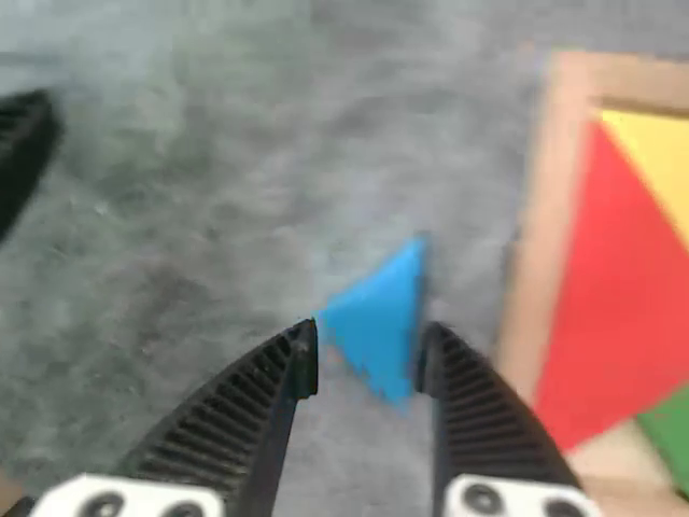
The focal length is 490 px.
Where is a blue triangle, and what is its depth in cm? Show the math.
Position in the image: (378, 319)
Opposite edges: (318, 311), (419, 321)
Size in the image = sqrt((419 - 318)^2 + (321 - 311)^2) = 101 px
Physical size ≈ 3.0 cm
Distance = focal length * physical size / size in the image = 490 * 3.0 / 101 = 14.6 cm
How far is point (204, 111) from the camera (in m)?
0.143
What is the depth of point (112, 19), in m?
0.143
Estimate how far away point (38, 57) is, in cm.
14.8
